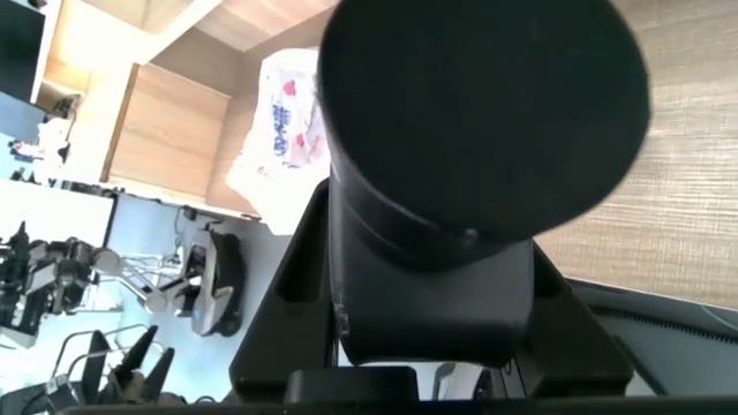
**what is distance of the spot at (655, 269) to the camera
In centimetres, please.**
33.3

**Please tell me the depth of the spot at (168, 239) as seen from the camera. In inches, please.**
118.1

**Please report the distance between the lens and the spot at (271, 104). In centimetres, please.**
76.2

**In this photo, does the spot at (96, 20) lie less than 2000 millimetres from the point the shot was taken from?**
Yep.

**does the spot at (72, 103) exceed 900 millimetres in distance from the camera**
Yep.

